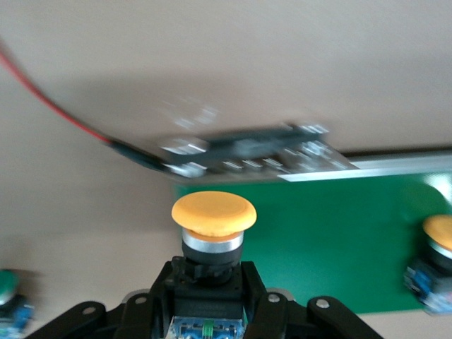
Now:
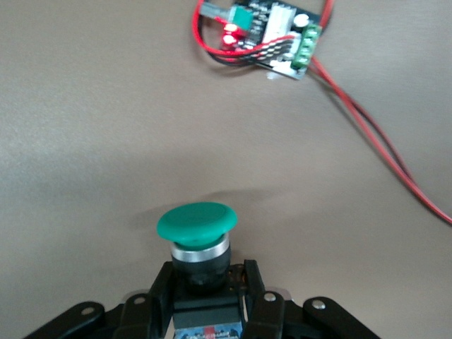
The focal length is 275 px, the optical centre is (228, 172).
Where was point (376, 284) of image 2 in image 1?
[9, 148]
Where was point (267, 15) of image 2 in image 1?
out of view
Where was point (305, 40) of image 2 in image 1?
out of view
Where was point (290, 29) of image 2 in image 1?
out of view
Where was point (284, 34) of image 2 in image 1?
out of view
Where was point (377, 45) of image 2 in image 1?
out of view
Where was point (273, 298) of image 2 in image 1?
on the gripper
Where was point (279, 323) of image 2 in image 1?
on the gripper
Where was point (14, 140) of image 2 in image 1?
out of view
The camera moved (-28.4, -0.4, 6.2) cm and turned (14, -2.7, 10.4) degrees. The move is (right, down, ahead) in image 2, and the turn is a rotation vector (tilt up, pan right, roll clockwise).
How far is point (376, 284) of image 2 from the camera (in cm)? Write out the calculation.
Same point in image 1: (9, 148)
Lens distortion: small
Without the rotation = (9, 148) rotated by (-14, 2.7, -10.4) degrees = (29, 254)
Parallax in x = 29 − 376 = -347 px
Pixels from centre = 29 − 228 = -199 px
Depth = (focal length × move right − pixels from centre × move ahead) / parallax = (275 × (-28.4) − (-199) × 6.2) / (-347) = (-7810 − (-1233.8)) / (-347) = -6576.2 / (-347) = 19.0 cm
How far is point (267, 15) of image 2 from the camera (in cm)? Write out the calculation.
Same point in image 1: out of view, so can't triangulate
Depth ≈ 14.5 cm
